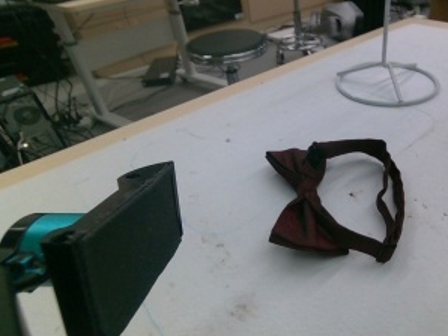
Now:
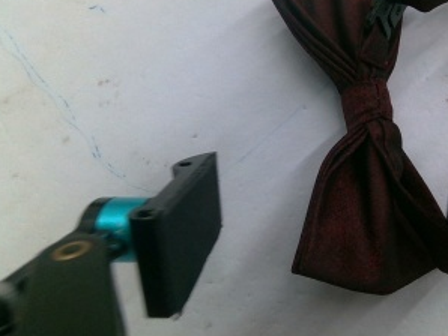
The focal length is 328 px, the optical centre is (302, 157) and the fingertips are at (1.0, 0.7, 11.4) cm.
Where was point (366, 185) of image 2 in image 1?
[303, 212]
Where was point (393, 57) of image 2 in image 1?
[319, 175]
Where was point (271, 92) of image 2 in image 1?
[266, 196]
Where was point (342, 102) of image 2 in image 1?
[295, 191]
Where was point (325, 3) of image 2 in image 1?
[288, 159]
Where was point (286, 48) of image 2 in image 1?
[274, 181]
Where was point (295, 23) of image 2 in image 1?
[276, 165]
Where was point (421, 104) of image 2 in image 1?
[337, 196]
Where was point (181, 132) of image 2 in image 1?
[223, 212]
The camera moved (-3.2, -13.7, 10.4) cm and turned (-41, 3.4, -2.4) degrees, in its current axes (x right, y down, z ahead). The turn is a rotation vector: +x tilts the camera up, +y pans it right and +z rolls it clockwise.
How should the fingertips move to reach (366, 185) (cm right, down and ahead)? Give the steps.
Match in image 1: (303, 212)
Lens distortion: small
Without the rotation = (303, 212) rotated by (41, -3.4, 2.4) degrees = (284, -44)
Shift in y = -44 − 185 = -229 px
Pixels from centre = -44 − 157 = -201 px
Depth = (focal length × move down − pixels from centre × move ahead) / shift = (328 × (-13.7) − (-201) × 10.4) / (-229) = (-4493.6 − (-2090.4)) / (-229) = -2403.2 / (-229) = 10.5 cm
Right of the camera = (x − centre x) × depth / focal length = (366 − 302) × 10.5 / 328 = 2.0 cm
Down from the camera = (y − centre y) × depth / focal length = (185 − 157) × 10.5 / 328 = 0.9 cm
From the fingertips = (right, down, depth) − fingertips = (2.0, 0.9, 10.5) − (1.0, 0.7, 11.4) = (1.0, 0.2, -0.9) cm
Would the fingertips close on that exact spot? yes
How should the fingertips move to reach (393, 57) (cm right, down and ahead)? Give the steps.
Match in image 1: (319, 175)
Lens distortion: small
Without the rotation = (319, 175) rotated by (41, -3.4, 2.4) degrees = (306, -97)
Shift in y = -97 − 57 = -154 px
Pixels from centre = -97 − 157 = -254 px
Depth = (focal length × move down − pixels from centre × move ahead) / shift = (328 × (-13.7) − (-254) × 10.4) / (-154) = (-4493.6 − (-2641.6)) / (-154) = -1852 / (-154) = 12.0 cm
Right of the camera = (x − centre x) × depth / focal length = (393 − 302) × 12.0 / 328 = 3.3 cm
Down from the camera = (y − centre y) × depth / focal length = (57 − 157) × 12.0 / 328 = -3.7 cm
From the fingertips = (right, down, depth) − fingertips = (3.3, -3.7, 12.0) − (1.0, 0.7, 11.4) = (2.3, -4.4, 0.6) cm
Would the fingertips close on that exact spot? no
